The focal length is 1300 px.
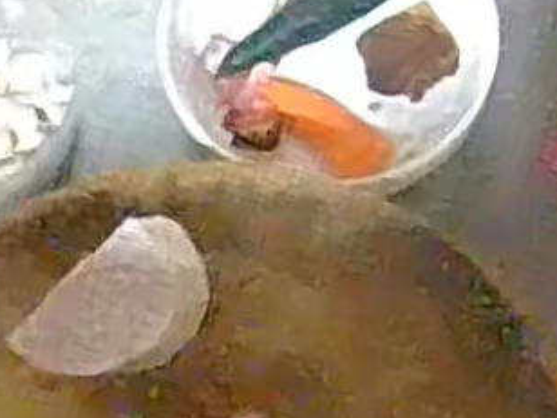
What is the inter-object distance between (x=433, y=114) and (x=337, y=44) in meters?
0.071

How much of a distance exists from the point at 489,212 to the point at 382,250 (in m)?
0.283

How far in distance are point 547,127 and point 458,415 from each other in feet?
1.140

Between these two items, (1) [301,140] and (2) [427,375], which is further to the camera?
(1) [301,140]

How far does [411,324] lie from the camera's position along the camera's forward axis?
61.8 cm

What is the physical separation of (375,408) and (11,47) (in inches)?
12.64

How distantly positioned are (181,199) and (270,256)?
5.4 centimetres

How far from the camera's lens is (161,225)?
2.030ft

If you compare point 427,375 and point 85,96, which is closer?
point 427,375

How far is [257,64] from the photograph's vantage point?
769 mm

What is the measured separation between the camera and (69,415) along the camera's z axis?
628 millimetres

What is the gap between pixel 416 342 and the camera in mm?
615

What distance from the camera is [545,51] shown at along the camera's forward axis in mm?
879

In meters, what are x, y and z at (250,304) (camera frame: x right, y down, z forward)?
(-0.014, 0.047, 0.643)

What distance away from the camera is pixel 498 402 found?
0.598m

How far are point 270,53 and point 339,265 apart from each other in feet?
0.609

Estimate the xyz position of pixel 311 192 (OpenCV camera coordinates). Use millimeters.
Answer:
(17, -8, 642)

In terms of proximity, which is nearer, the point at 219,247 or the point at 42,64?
the point at 219,247

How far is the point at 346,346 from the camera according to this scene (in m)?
0.627

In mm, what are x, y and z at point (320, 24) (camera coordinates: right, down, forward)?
(25, -110, 772)

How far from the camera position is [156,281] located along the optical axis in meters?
0.604
